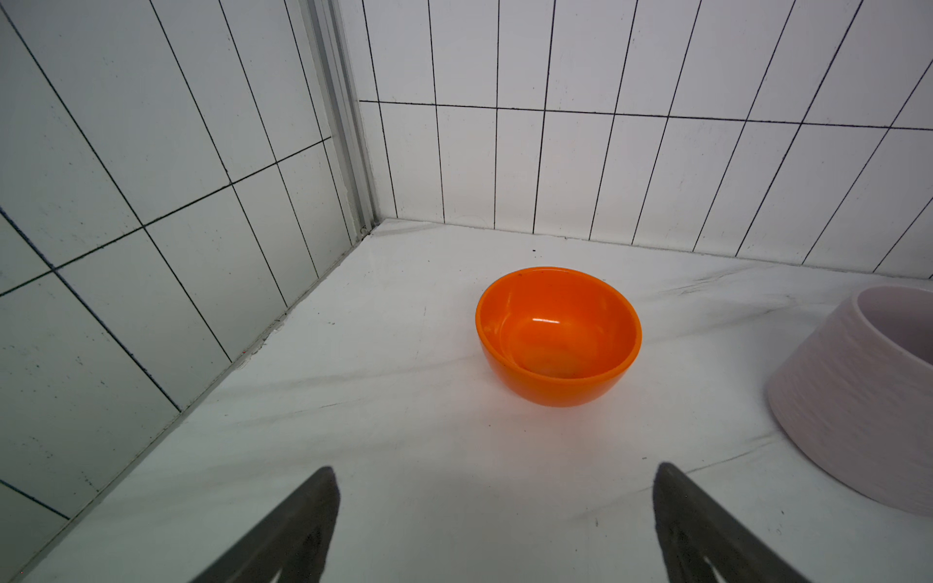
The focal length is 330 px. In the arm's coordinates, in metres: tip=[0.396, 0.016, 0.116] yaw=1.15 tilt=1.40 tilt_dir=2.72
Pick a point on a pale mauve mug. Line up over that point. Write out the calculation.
Pale mauve mug: at (858, 393)
Where the gripper would land: below the image
Gap right in the image ≈ 0.209 m
Gap up in the image ≈ 0.066 m
Image right, in the arm's axes = (cos(yaw), sin(yaw)) = (cos(1.15), sin(1.15)) = (0.408, 0.913)
Image up, in the arm's axes = (-sin(yaw), cos(yaw)) = (-0.913, 0.408)
Move = gap right × image right + gap up × image up = 0.209 × (0.408, 0.913) + 0.066 × (-0.913, 0.408) = (0.025, 0.218) m
Target = tip + move = (0.396, 0.016) + (0.025, 0.218) = (0.421, 0.234) m
Length of the move = √(0.025² + 0.218²) = 0.219 m
Lined up before the move (within 0.02 m)? 0.219 ≥ 0.02, so no
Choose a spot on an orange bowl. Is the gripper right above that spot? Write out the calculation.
Orange bowl: at (558, 336)
Where the gripper would land: below the image
Gap right in the image ≈ 0.066 m
Gap up in the image ≈ 0.150 m
Image right, in the arm's axes = (cos(yaw), sin(yaw)) = (cos(1.15), sin(1.15)) = (0.408, 0.913)
Image up, in the arm's axes = (-sin(yaw), cos(yaw)) = (-0.913, 0.408)
Move = gap right × image right + gap up × image up = 0.066 × (0.408, 0.913) + 0.150 × (-0.913, 0.408) = (-0.110, 0.121) m
Target = tip + move = (0.396, 0.016) + (-0.110, 0.121) = (0.286, 0.137) m
Length of the move = √((-0.110)² + 0.121²) = 0.164 m
Lined up (within 0.02 m)? 0.164 ≥ 0.02, so no
